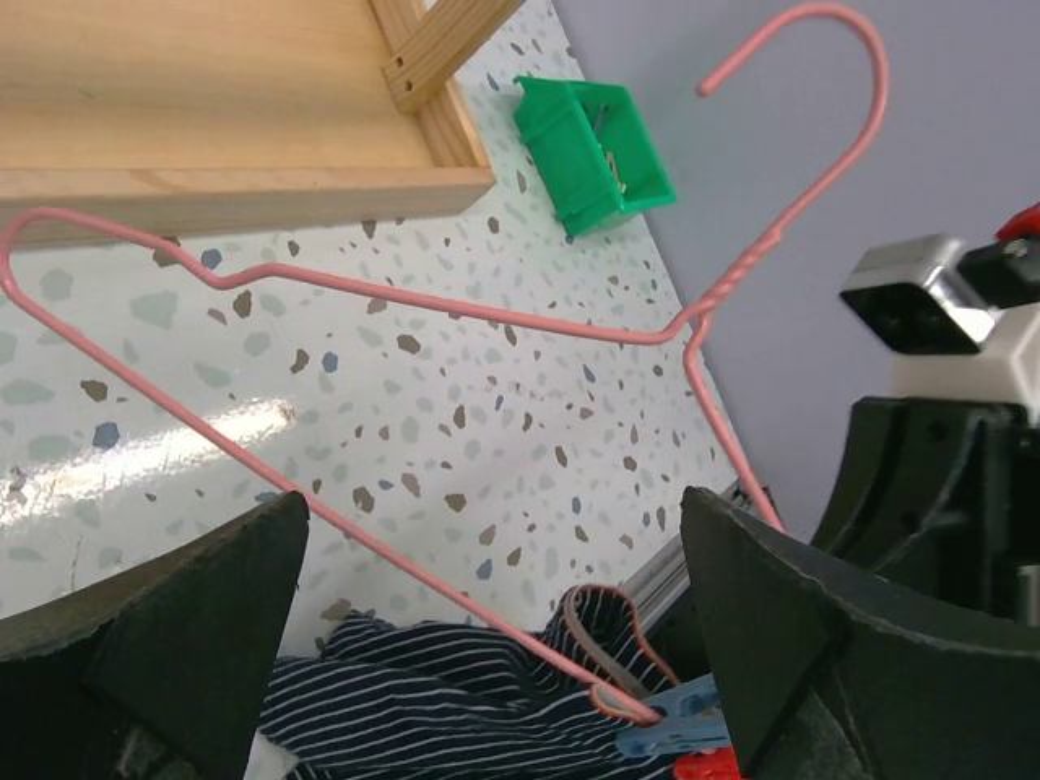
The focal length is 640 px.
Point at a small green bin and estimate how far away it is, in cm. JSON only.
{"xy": [576, 122], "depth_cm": 62.8}
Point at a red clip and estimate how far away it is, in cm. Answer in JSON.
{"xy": [1016, 231], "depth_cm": 20.3}
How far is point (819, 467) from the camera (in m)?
0.762
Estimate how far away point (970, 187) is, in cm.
59.5
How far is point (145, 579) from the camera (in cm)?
9.3
